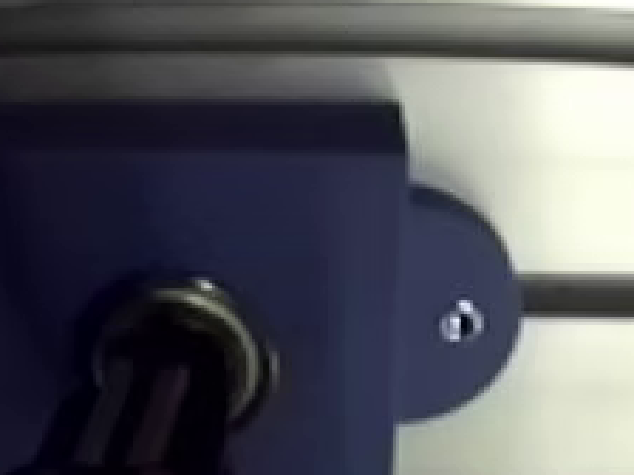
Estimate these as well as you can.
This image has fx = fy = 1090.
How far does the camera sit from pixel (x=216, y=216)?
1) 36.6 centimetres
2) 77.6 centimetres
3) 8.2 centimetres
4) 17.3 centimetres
4
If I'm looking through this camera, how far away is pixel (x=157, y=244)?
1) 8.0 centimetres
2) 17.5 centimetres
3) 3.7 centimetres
2
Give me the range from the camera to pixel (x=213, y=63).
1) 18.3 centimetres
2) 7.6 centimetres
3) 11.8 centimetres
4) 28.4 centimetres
1
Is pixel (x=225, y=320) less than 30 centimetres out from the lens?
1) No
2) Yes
2
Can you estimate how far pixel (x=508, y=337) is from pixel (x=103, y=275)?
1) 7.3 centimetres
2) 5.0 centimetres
1
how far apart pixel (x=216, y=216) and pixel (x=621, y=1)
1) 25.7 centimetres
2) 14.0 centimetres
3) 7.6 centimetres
3
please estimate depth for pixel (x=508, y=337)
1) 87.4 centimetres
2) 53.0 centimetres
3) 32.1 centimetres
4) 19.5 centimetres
4
